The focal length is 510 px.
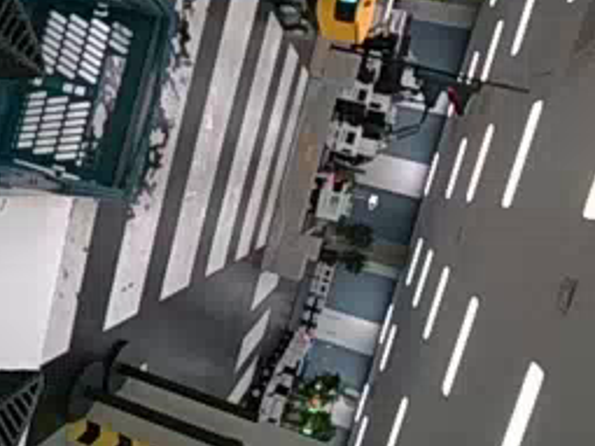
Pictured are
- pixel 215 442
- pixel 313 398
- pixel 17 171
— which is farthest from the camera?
pixel 313 398

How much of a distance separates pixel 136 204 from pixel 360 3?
257.2 cm

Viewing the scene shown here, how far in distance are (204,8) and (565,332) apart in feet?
10.778

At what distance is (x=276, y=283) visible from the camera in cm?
898.9

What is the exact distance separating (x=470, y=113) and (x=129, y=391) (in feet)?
32.679

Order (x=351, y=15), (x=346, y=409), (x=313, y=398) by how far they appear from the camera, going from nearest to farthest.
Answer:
1. (x=351, y=15)
2. (x=313, y=398)
3. (x=346, y=409)

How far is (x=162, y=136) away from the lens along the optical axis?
104.72 inches

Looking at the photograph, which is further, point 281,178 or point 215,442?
point 281,178

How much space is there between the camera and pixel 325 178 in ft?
30.799

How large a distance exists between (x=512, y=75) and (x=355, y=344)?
9.826 metres

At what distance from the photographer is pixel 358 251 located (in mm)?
15724

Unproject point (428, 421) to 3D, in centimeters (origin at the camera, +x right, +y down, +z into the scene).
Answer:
(169.9, 262.9, 692.8)

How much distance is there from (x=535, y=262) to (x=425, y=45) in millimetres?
11817

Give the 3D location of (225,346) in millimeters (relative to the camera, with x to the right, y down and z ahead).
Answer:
(-879, 1488, 6017)

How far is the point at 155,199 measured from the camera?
281.8 centimetres

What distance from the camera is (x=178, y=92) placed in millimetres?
2732

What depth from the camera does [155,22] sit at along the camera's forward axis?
50.4 cm

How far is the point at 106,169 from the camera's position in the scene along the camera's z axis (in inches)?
19.62

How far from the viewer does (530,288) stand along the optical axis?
4762 mm

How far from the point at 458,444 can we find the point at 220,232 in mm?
3376

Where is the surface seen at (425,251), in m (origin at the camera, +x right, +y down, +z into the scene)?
(2.834, 0.633, 11.837)

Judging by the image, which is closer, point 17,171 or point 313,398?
point 17,171

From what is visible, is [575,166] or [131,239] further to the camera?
[575,166]
